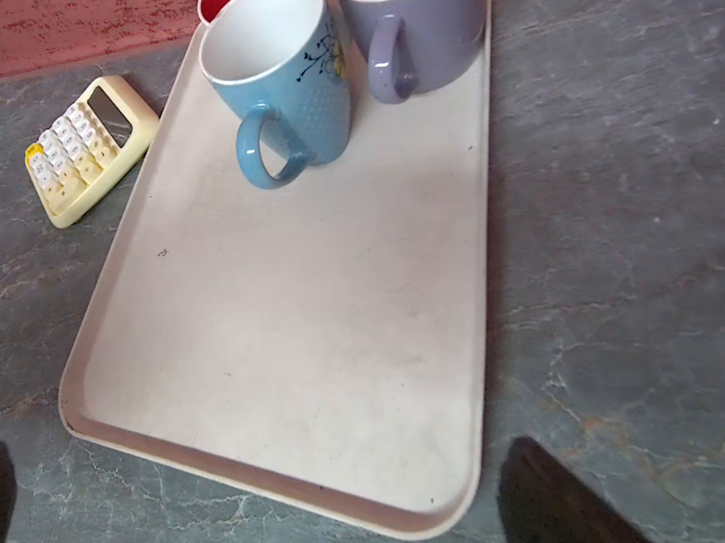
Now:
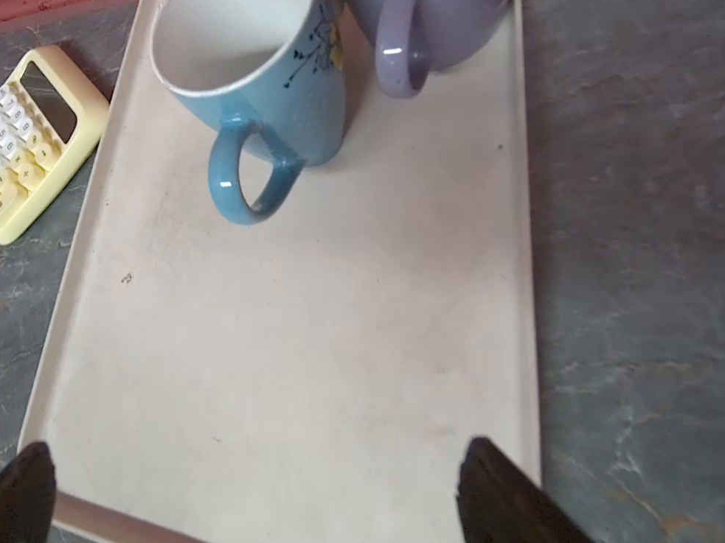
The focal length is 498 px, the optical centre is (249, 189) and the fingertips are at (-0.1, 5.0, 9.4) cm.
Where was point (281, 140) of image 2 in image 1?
[294, 130]
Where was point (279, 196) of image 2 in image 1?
[292, 174]
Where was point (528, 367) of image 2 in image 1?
[481, 310]
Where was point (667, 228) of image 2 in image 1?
[597, 205]
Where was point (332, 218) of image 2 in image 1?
[334, 202]
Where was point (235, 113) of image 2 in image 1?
[259, 100]
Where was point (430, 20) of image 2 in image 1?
[413, 47]
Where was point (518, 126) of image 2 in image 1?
[483, 130]
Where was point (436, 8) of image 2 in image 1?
[417, 37]
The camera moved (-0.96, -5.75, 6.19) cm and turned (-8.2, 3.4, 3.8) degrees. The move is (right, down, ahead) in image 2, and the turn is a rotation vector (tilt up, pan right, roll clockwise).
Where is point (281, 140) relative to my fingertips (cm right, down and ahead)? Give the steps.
Same point in image 1: (294, 130)
Lens distortion: small
Corrected for the turn = (294, 130) rotated by (8.2, -3.4, -3.8) degrees = (259, 54)
Parallax in y = 54 - 140 = -86 px
Pixels from centre = 54 - 189 = -135 px
Depth = (focal length * move down - pixels from centre * move ahead) / parallax = (498 * (-5.75) - (-135) * 6.19) / (-86) = (-2863.5 - (-835.65)) / (-86) = -2027.85 / (-86) = 23.6 cm
Right of the camera = (x - centre x) * depth / focal length = (281 - 249) * 23.6 / 498 = 1.5 cm
Down from the camera = (y - centre y) * depth / focal length = (140 - 189) * 23.6 / 498 = -2.3 cm
Offset = (right, down, depth) - fingertips = (1.5, -2.3, 23.6) - (-0.1, 5.0, 9.4) = (1.6, -7.3, 14.2) cm
Would closing now pinch that exact spot? no
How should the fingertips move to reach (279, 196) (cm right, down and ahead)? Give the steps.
Same point in image 1: (292, 174)
Lens distortion: small
Corrected for the turn = (292, 174) rotated by (8.2, -3.4, -3.8) degrees = (259, 100)
Parallax in y = 100 - 196 = -96 px
Pixels from centre = 100 - 189 = -89 px
Depth = (focal length * move down - pixels from centre * move ahead) / parallax = (498 * (-5.75) - (-89) * 6.19) / (-96) = (-2863.5 - (-550.91)) / (-96) = -2312.59 / (-96) = 24.1 cm
Right of the camera = (x - centre x) * depth / focal length = (279 - 249) * 24.1 / 498 = 1.5 cm
Down from the camera = (y - centre y) * depth / focal length = (196 - 189) * 24.1 / 498 = 0.3 cm
Offset = (right, down, depth) - fingertips = (1.5, 0.3, 24.1) - (-0.1, 5.0, 9.4) = (1.6, -4.7, 14.7) cm
Would closing now pinch that exact spot? no
